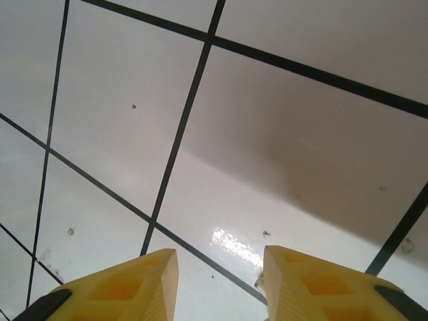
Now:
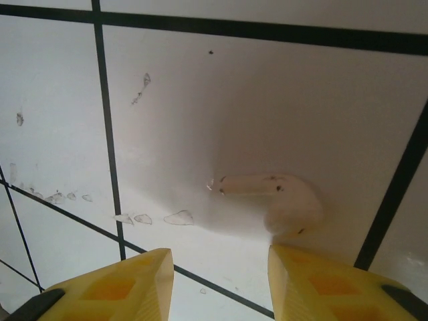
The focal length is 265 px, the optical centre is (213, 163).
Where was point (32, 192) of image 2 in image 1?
[56, 274]
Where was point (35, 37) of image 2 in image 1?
[106, 204]
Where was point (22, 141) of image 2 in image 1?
[65, 243]
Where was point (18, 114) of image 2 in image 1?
[71, 228]
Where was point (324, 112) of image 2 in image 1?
out of view
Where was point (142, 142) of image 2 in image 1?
hidden
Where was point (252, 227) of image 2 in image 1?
out of view
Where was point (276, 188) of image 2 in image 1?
out of view
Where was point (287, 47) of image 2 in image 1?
[251, 297]
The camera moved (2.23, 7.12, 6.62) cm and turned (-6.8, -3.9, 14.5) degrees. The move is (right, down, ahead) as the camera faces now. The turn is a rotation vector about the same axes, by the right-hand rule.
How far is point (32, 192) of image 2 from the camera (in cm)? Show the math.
Match in image 1: (56, 274)
Lens distortion: small
Corrected for the turn = (56, 274) rotated by (6.8, 3.9, -14.5) degrees = (112, 266)
Disparity in x = 112 - 32 = 80 px
Pixels from centre = 112 - 213 = -101 px
Depth = (focal length * move right - pixels from centre * move ahead) / disparity = (265 * 2.23 - (-101) * 6.62) / 80 = (590.95 - (-668.62)) / 80 = 1259.57 / 80 = 15.7 cm
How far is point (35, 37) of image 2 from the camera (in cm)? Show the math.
Match in image 1: (106, 204)
Lens distortion: small
Corrected for the turn = (106, 204) rotated by (6.8, 3.9, -14.5) degrees = (137, 194)
Disparity in y = 194 - 37 = 157 px
Pixels from centre = 194 - 163 = 31 px
Depth = (focal length * move down - pixels from centre * move ahead) / disparity = (265 * 7.12 - 31 * 6.62) / 157 = (1886.8 - 205.22) / 157 = 1681.58 / 157 = 10.7 cm
